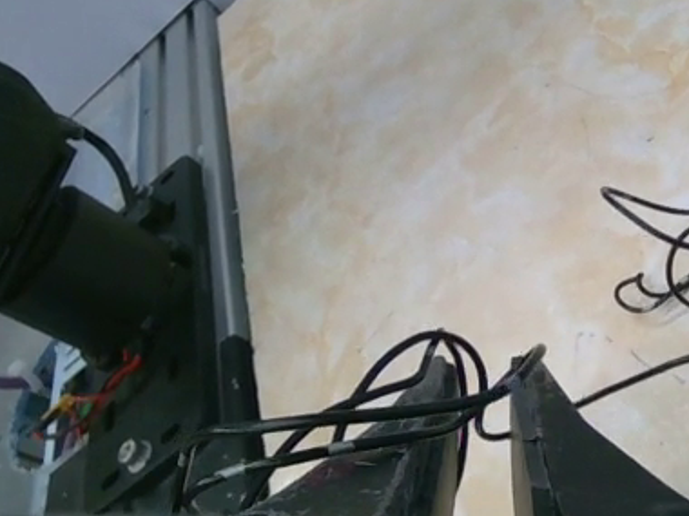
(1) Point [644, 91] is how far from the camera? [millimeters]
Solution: 255
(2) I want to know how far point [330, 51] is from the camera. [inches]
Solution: 17.1
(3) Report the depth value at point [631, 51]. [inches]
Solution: 10.6
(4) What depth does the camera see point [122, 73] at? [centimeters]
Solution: 65.4
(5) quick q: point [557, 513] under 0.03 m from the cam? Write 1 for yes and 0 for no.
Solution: 0
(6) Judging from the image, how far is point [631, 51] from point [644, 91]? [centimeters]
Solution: 2.3
